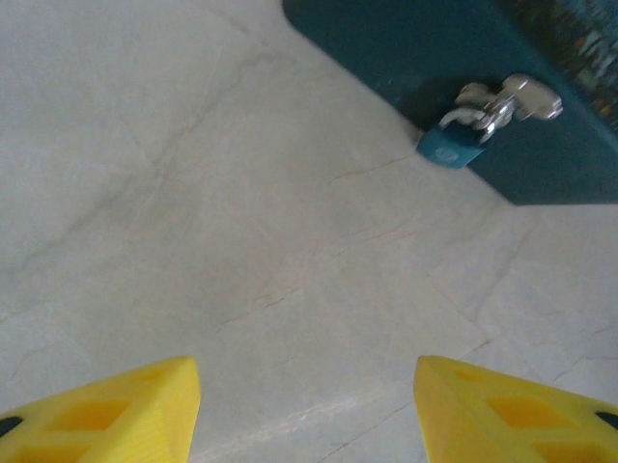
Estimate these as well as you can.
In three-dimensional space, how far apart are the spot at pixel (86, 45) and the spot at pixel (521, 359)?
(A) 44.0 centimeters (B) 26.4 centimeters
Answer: B
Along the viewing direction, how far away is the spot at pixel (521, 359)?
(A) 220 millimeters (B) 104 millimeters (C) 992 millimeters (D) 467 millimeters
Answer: A
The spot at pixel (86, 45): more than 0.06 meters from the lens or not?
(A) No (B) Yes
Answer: B
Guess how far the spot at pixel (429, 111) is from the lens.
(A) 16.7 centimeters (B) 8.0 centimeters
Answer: A
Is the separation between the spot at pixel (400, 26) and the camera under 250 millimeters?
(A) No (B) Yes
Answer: B
